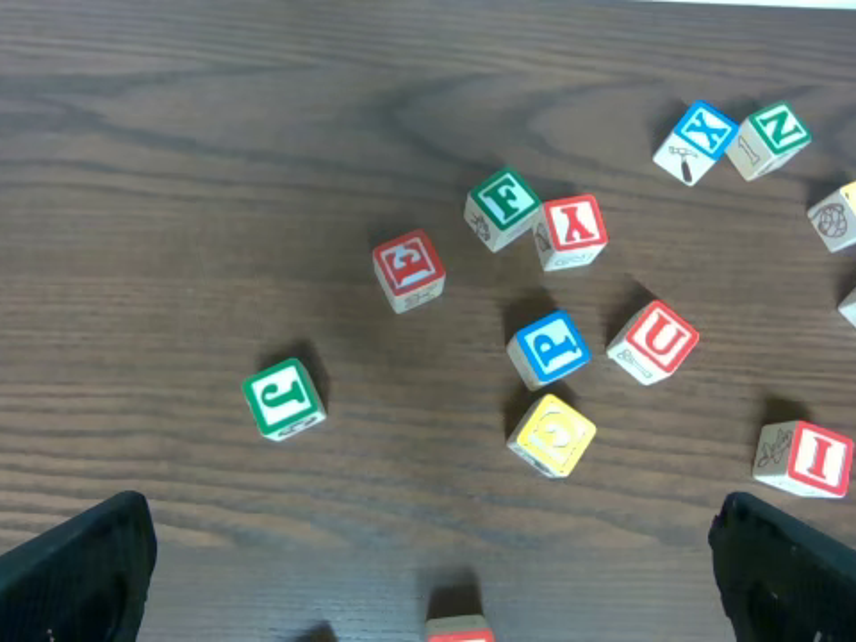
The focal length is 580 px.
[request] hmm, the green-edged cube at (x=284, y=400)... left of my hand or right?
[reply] left
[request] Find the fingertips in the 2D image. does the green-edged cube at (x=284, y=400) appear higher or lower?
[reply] higher
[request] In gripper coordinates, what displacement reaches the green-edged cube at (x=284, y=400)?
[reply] 6.9 centimeters left; 8.5 centimeters down; 16.4 centimeters forward
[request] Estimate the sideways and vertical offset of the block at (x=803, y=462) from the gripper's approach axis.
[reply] 18.6 centimeters right; 11.6 centimeters down
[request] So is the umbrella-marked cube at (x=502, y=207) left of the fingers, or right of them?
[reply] right
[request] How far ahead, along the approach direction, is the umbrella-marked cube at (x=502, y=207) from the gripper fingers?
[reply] around 23.9 centimeters
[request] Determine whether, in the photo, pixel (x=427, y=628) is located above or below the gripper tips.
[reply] below
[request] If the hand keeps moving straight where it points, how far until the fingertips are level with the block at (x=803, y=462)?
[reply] around 15.4 centimeters
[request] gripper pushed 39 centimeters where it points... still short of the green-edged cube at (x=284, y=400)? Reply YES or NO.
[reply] NO
